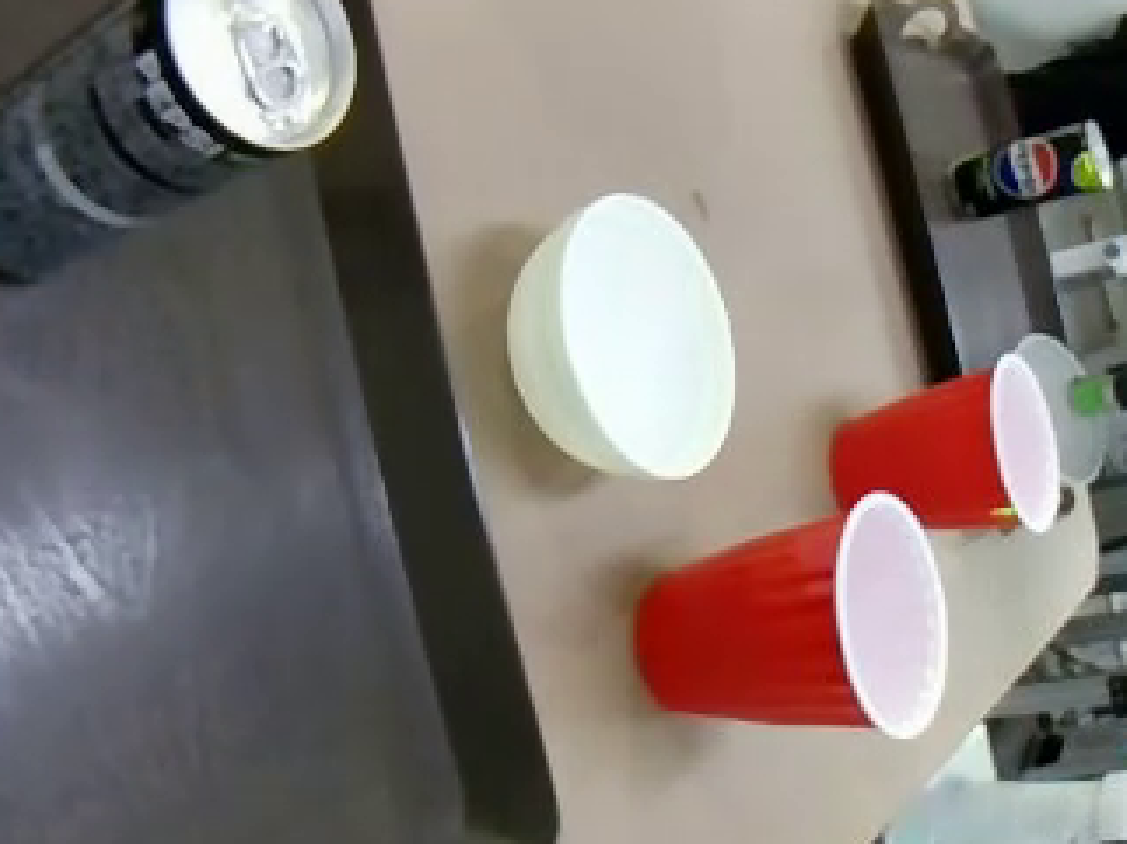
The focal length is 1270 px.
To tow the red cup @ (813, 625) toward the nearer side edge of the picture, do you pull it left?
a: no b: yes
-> a
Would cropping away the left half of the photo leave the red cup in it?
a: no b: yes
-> b
